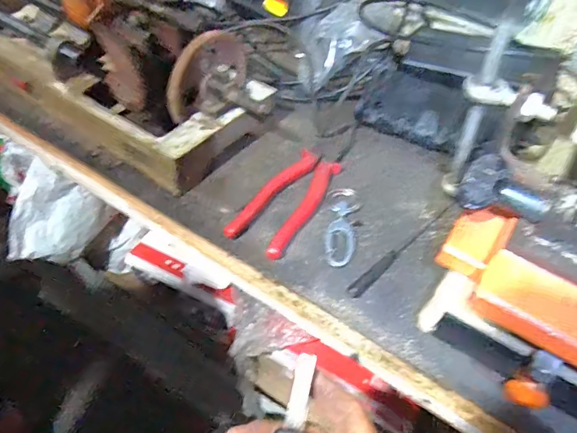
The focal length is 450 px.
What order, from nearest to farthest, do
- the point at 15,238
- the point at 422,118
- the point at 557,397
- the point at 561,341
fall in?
the point at 561,341 → the point at 557,397 → the point at 422,118 → the point at 15,238

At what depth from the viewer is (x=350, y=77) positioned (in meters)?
0.513

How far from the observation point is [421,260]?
0.386 metres

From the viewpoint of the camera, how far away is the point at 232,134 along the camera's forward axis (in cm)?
43.3

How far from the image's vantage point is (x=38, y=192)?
60.9 cm

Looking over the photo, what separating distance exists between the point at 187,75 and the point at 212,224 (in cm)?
13.0

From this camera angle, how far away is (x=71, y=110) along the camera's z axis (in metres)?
0.434

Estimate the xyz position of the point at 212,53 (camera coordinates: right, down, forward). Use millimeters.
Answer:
(-67, -145, 402)

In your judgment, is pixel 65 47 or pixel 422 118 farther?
pixel 422 118

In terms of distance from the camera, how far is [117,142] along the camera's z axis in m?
0.417

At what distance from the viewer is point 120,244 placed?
756mm

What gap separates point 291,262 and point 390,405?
0.360m

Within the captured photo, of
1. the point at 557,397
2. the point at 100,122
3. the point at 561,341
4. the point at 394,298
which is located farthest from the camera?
the point at 100,122

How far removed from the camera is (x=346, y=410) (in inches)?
10.66

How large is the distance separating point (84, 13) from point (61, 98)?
8.1 centimetres

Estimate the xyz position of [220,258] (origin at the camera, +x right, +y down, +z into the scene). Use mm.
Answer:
(-58, 36, 388)

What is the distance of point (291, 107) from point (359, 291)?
240mm

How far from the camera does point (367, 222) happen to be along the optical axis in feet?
1.346

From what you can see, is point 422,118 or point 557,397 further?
point 422,118

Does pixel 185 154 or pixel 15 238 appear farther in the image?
pixel 15 238

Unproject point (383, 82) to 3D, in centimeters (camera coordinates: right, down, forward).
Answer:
(10.3, -14.5, 49.2)

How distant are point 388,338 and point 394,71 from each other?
0.297 m
